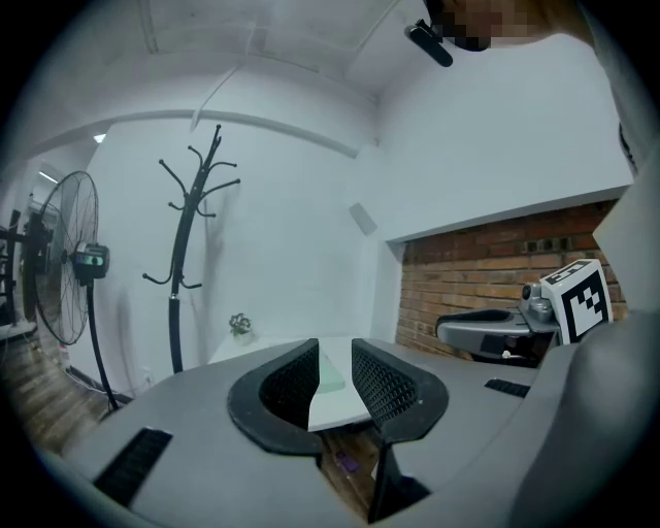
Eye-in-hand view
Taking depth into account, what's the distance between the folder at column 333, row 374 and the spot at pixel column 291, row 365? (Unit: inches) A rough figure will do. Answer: It comes to 21 inches.
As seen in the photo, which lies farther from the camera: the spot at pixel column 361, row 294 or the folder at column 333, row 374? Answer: It would be the spot at pixel column 361, row 294.
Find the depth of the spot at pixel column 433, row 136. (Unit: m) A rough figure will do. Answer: I'd estimate 0.65 meters.
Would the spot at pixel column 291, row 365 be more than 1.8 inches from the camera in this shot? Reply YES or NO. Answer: YES
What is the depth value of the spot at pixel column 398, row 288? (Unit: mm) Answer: It's 981 millimeters away.
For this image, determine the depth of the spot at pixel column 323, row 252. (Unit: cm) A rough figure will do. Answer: I'd say 97 centimeters.
